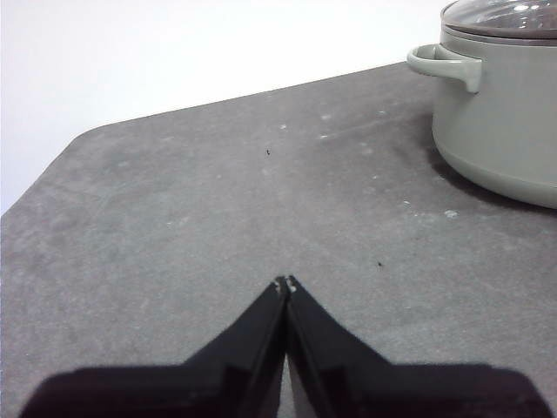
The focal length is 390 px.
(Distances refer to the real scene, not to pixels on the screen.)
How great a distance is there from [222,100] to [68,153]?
28.6cm

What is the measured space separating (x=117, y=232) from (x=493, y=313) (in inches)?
13.91

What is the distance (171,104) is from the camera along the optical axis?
755 millimetres

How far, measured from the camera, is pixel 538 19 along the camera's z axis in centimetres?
38.2

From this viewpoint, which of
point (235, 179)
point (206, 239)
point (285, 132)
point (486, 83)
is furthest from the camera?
point (285, 132)

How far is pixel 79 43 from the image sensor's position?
681 millimetres

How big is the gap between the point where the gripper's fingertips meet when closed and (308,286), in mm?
170

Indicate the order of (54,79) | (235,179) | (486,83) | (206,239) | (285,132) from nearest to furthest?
(486,83)
(206,239)
(235,179)
(285,132)
(54,79)

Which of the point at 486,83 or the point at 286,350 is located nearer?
the point at 286,350

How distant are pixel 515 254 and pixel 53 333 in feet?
1.157

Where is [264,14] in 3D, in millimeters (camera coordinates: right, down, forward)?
(-36, -342, 696)

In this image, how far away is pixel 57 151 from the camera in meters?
0.772

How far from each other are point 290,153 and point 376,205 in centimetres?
16.9

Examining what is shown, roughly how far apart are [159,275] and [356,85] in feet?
1.613

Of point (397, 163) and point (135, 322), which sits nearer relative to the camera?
point (135, 322)

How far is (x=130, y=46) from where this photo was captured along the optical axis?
69.4 cm

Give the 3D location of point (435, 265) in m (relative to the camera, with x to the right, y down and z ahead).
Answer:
(0.111, 0.041, 0.293)

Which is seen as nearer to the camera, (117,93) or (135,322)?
(135,322)

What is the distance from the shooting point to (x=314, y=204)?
0.394m

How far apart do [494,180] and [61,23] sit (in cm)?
70.2

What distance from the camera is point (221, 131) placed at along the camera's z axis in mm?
617

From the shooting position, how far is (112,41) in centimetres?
68.6

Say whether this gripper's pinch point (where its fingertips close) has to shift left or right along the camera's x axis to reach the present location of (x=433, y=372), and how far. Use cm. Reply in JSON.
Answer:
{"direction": "right", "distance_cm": 2.1}

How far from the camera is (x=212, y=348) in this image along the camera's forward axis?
0.280 ft

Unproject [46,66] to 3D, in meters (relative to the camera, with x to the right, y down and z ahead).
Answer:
(-0.416, -0.249, 0.692)

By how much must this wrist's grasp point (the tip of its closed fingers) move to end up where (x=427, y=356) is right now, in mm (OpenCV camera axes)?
(84, 60, 101)

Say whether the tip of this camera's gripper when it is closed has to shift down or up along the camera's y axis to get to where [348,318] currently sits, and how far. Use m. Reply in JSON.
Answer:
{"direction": "down", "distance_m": 0.047}
